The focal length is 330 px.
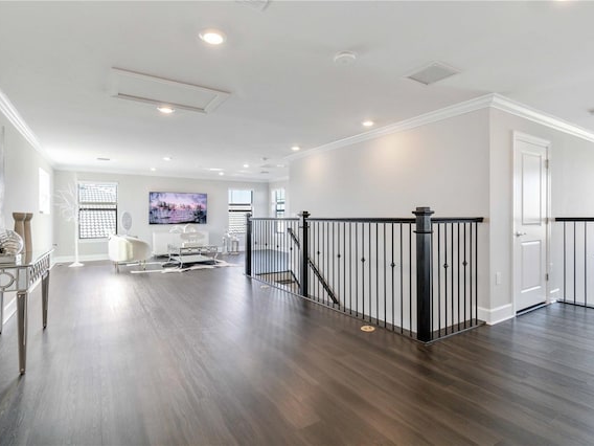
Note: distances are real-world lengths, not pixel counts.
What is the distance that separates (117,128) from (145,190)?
526 centimetres

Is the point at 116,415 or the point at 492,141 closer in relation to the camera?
the point at 116,415

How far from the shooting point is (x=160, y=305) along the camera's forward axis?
4.19m

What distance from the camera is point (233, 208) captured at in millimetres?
11357

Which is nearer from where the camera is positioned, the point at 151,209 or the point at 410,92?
the point at 410,92

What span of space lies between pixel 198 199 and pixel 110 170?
8.37 ft

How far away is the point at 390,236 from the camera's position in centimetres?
466

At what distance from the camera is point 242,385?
217cm

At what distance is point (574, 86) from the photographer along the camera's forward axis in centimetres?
311

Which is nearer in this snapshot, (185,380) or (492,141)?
(185,380)

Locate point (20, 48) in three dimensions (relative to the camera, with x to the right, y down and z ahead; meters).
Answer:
(-2.08, -1.31, 2.51)

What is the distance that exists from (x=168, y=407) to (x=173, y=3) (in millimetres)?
2373

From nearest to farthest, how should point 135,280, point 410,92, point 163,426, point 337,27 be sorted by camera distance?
point 163,426
point 337,27
point 410,92
point 135,280

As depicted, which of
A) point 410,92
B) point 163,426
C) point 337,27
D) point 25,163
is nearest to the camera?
point 163,426

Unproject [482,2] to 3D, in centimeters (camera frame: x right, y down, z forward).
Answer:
(110, -131, 193)

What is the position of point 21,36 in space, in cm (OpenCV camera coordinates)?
(-192, -130, 233)

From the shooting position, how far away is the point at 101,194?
30.4 feet

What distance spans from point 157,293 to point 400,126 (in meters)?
4.18

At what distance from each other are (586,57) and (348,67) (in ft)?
6.08

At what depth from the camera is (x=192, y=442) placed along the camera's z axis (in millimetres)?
1624

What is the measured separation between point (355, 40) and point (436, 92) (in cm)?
141

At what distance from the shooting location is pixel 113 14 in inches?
81.8

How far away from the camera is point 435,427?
1.73m
